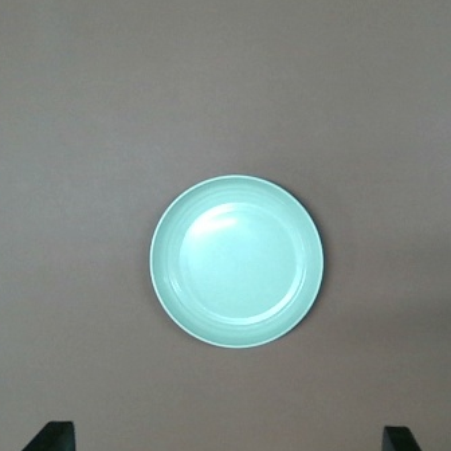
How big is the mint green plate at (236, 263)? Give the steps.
Physical size: about 20.1 cm
Opposite edges: (149, 261), (324, 261)
Apparent size = 324 - 149 = 175 px
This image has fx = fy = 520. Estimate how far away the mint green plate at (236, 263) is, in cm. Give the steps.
Distance = focal length * physical size / apparent size = 520 * 20.1 / 175 = 59.7 cm
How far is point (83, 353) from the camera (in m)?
0.643
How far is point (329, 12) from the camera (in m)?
0.594
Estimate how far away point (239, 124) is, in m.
0.610
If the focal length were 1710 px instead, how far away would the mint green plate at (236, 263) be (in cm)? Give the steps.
Distance = focal length * physical size / apparent size = 1710 * 20.1 / 175 = 196.4 cm
